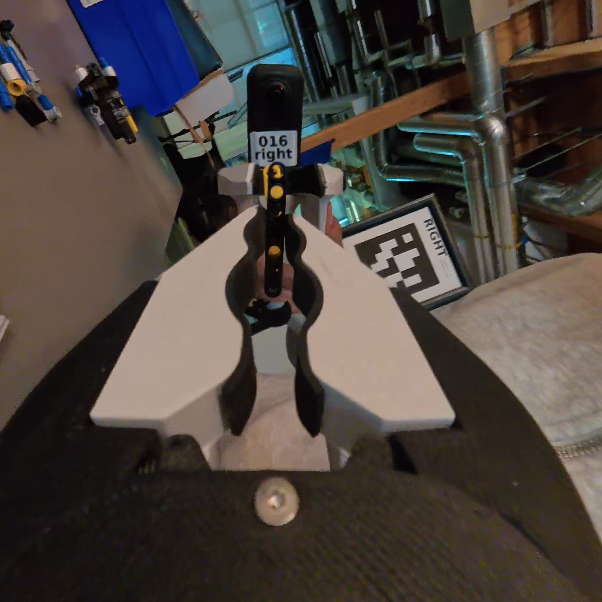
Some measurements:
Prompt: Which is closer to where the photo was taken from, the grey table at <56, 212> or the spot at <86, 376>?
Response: The spot at <86, 376>

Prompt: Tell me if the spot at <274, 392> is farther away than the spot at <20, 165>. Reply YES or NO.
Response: YES

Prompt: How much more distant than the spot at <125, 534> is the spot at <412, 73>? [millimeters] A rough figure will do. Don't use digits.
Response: Three thousand four hundred one millimetres

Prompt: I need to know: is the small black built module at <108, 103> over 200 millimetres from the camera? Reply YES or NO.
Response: YES

